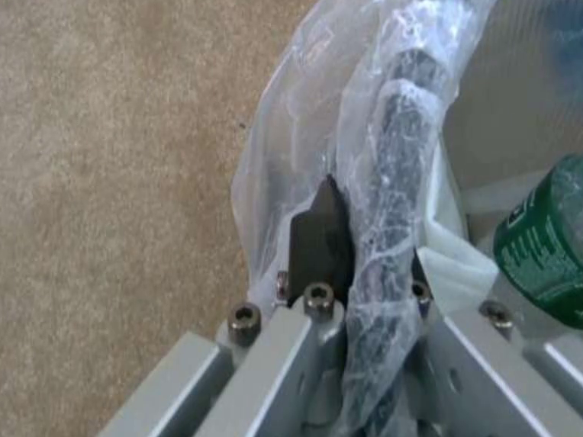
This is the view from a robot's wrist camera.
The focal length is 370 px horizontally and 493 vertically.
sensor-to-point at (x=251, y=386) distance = 2.9 inches
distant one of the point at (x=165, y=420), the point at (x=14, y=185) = The point at (x=14, y=185)
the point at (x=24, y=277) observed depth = 13.9 inches
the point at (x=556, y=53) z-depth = 6.4 inches
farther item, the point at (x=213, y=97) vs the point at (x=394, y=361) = The point at (x=213, y=97)
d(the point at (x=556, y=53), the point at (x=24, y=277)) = 16.7 inches
